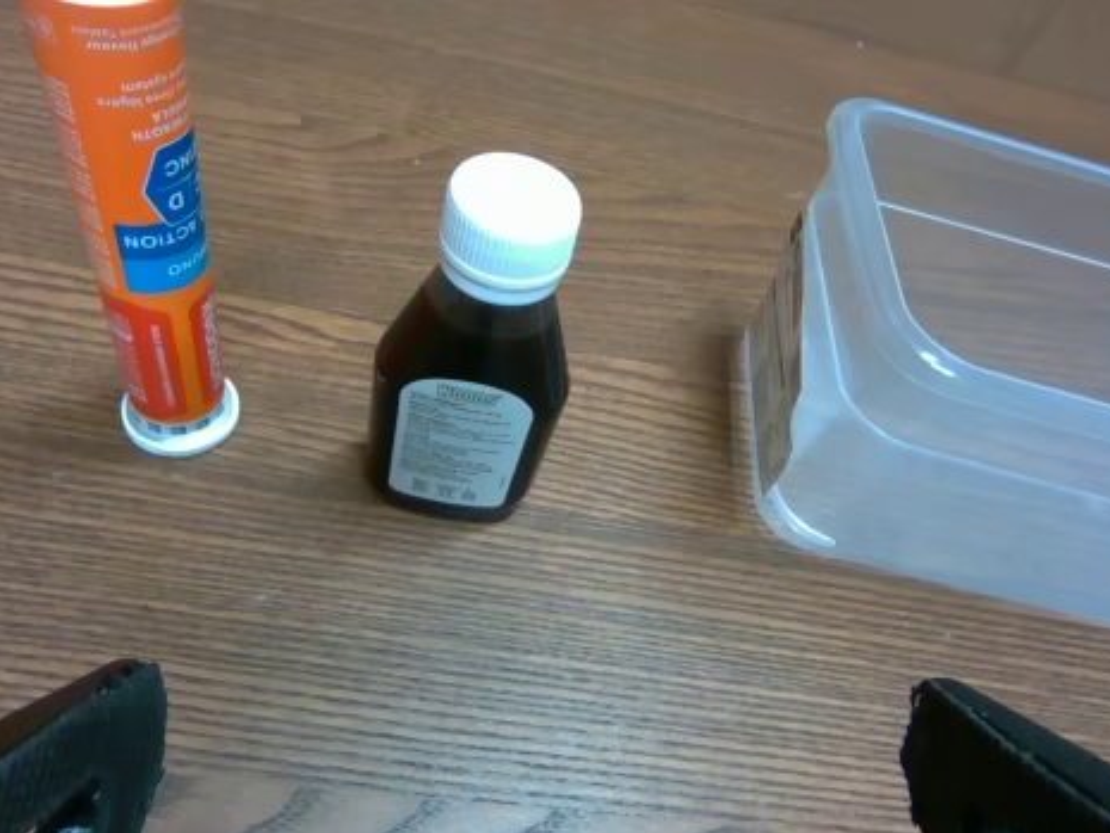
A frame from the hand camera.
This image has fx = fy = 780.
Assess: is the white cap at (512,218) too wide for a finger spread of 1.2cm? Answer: yep
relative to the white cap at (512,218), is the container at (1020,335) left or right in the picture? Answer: right
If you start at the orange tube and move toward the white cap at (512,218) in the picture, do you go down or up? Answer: down
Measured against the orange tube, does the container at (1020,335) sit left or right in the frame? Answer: right
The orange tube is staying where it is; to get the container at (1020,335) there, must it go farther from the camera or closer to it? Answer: closer
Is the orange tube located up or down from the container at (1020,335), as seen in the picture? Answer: up
